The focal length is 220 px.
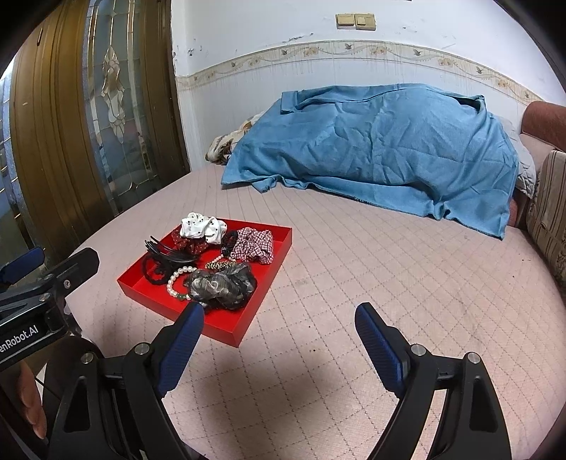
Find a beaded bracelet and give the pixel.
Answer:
[219,264]

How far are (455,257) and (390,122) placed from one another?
402mm

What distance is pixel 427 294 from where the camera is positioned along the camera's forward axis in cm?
28.2

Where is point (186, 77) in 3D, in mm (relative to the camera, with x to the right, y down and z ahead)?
(-568, -1020, 945)

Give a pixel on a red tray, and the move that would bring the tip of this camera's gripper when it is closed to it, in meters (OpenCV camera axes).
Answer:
(230, 333), offset (-0.054, 0.061, 0.090)

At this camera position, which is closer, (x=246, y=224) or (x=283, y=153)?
(x=246, y=224)

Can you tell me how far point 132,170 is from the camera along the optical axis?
917mm

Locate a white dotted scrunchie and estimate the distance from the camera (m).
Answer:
(203, 226), 0.361 m

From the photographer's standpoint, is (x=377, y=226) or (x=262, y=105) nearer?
(x=377, y=226)

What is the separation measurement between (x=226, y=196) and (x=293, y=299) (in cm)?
43.4

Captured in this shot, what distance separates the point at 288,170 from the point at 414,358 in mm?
668

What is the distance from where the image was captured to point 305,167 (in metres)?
0.63

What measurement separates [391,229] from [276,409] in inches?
16.22

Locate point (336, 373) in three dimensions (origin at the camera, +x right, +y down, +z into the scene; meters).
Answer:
(0.064, 0.143, 0.204)

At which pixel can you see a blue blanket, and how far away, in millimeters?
(375,149), 516 millimeters

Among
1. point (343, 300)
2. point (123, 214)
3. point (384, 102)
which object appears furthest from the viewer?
point (123, 214)

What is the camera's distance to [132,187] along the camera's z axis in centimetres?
94.2

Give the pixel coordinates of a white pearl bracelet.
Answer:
(175, 283)

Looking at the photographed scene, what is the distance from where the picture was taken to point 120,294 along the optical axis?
305mm

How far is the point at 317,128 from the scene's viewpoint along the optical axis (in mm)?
635

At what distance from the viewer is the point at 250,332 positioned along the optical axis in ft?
0.85

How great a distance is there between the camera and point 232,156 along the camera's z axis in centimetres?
74.5

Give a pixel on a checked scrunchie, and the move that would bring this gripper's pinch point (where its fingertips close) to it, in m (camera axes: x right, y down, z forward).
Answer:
[255, 244], offset (-0.041, -0.035, 0.229)
